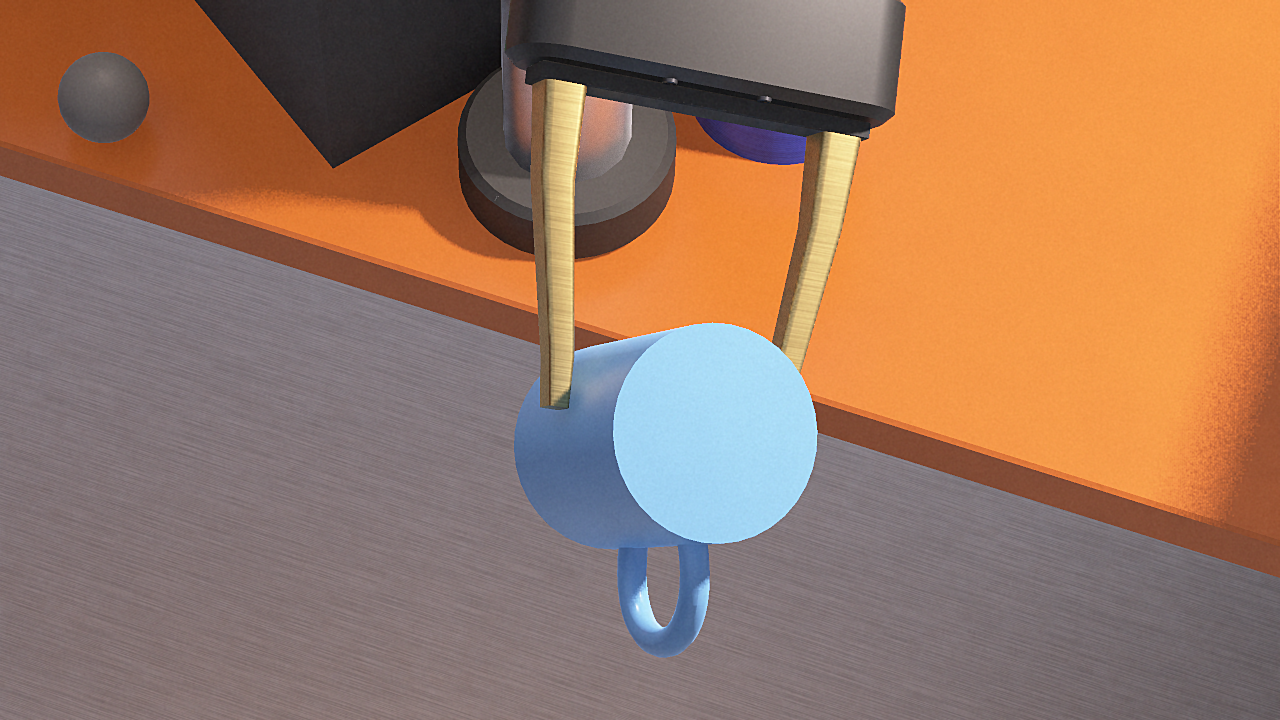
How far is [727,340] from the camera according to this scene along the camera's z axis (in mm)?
1086

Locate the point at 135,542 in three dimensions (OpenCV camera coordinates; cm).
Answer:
(-35.4, 12.8, 238.1)

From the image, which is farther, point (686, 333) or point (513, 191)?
point (513, 191)

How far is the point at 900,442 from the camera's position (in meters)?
1.549

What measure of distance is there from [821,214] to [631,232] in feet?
1.430

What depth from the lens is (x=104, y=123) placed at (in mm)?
1582

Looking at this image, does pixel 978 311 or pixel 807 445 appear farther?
pixel 978 311

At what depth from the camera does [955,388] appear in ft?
5.080

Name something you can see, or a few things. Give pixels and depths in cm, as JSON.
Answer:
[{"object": "mug", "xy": [669, 458], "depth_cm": 107.6}]

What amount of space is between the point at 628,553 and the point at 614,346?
2.94 inches

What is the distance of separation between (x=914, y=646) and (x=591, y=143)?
2.913 feet

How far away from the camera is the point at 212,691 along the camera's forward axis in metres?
2.320

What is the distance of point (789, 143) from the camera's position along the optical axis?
5.243ft

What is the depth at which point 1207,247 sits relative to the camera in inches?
62.71

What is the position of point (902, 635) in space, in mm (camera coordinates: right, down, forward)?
(182, 191, 2354)

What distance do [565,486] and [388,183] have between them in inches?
19.99

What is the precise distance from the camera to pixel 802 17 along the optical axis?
3.722 feet

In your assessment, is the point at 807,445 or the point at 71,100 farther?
the point at 71,100
